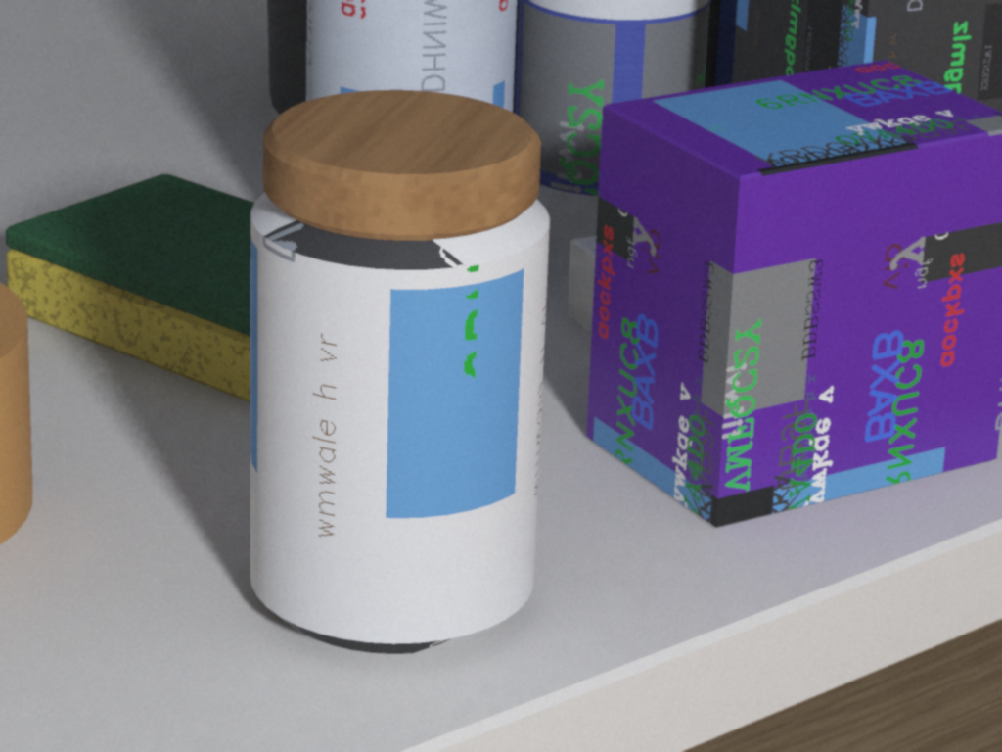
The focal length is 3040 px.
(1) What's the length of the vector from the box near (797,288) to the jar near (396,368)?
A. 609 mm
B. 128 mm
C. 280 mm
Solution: B
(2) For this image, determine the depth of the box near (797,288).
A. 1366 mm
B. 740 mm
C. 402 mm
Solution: B
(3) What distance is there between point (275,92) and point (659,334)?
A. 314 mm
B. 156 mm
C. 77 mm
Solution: A
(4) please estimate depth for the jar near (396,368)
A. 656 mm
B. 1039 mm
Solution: A
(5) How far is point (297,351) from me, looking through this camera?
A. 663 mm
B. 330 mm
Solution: A
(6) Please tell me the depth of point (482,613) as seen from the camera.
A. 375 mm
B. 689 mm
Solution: B
